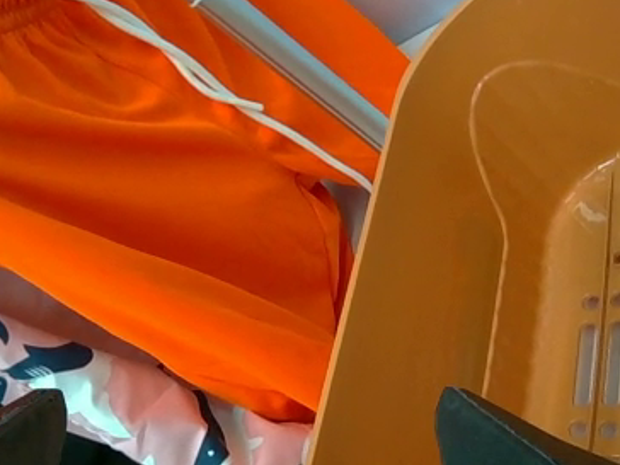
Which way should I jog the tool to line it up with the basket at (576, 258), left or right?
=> That's right.
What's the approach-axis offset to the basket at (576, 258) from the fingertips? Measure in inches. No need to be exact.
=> About 8 inches.
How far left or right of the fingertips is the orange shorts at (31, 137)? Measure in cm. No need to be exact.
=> Looks like 12 centimetres to the left.
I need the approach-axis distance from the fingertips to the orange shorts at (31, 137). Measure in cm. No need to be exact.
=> That'd be 23 centimetres.
